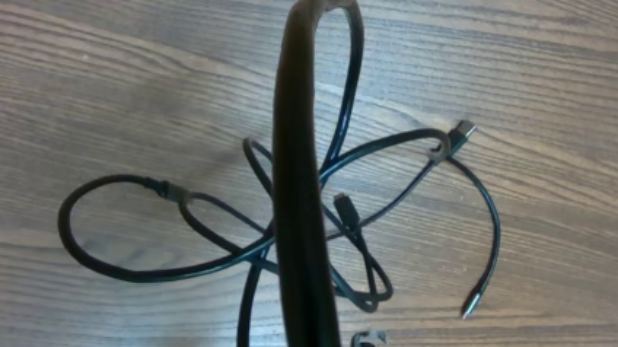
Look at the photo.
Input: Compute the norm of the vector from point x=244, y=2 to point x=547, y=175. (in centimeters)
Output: Around 31.5 centimeters.
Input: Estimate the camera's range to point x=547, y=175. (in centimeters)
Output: Around 43.7 centimeters.
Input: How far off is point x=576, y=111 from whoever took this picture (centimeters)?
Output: Around 43.4 centimeters.
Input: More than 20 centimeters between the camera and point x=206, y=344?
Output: Yes.
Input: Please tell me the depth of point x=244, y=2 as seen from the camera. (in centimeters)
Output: Around 38.4 centimeters.
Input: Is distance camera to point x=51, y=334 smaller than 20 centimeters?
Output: No.
